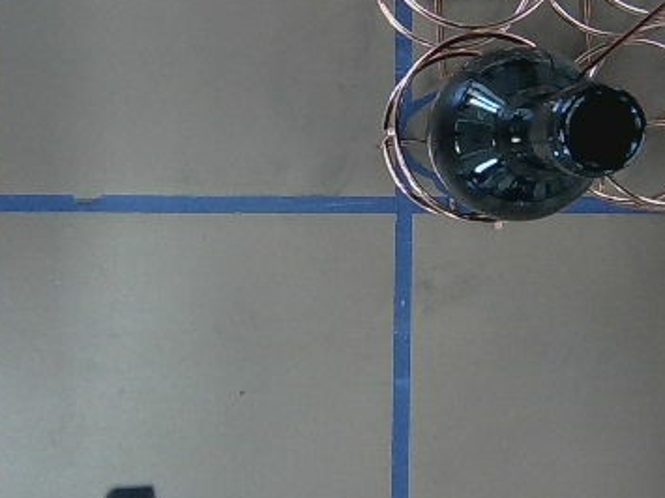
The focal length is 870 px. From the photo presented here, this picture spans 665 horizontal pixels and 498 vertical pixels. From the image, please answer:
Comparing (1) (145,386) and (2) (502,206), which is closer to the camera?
(2) (502,206)

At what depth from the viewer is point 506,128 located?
12.49 inches

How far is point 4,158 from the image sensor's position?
49.8 centimetres

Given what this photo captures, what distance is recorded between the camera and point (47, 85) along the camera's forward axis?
1.625 ft

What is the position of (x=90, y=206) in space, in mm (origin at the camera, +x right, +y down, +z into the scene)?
(-139, -25, 501)

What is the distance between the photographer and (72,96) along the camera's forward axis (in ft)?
1.63

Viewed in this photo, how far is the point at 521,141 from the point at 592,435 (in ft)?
0.89

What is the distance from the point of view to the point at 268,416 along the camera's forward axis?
513mm

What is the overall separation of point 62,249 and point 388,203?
0.19 meters

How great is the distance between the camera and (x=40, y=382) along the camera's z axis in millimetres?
510

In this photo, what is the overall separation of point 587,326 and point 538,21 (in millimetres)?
182

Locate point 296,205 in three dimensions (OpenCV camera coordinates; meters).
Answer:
(-0.021, -0.026, 0.503)

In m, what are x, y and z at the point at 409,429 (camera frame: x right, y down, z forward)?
(0.045, 0.105, 0.515)

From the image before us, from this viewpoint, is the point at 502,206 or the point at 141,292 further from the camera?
the point at 141,292

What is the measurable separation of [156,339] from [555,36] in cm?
29.2

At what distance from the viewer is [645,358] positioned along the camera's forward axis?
513 mm

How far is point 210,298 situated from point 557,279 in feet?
0.67

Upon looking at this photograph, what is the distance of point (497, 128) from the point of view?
32.3 centimetres

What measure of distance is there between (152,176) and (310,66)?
0.364 ft

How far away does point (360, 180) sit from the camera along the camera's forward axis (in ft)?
1.65
